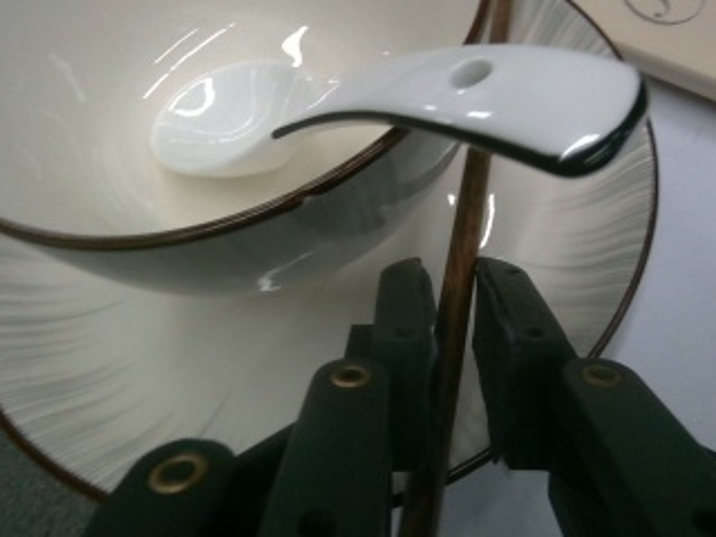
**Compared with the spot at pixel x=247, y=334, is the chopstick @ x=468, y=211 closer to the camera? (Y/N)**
Y

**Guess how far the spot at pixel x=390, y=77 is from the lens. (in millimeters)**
73 millimeters

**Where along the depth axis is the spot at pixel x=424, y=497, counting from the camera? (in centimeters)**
7.6 centimeters

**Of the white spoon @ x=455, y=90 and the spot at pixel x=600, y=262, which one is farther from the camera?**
the spot at pixel x=600, y=262

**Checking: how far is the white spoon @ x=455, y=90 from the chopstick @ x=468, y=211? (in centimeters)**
3.6 centimeters

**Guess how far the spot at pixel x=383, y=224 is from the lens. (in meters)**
0.097 meters

